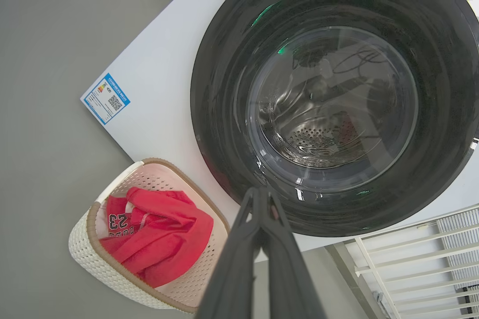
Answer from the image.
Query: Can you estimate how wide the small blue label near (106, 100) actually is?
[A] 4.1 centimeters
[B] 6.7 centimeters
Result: B
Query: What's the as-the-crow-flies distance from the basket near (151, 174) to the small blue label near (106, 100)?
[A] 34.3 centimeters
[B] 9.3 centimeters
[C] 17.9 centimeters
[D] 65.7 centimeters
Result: C
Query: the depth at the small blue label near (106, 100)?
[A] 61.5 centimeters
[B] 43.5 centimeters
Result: B
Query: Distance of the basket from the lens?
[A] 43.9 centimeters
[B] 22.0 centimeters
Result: A
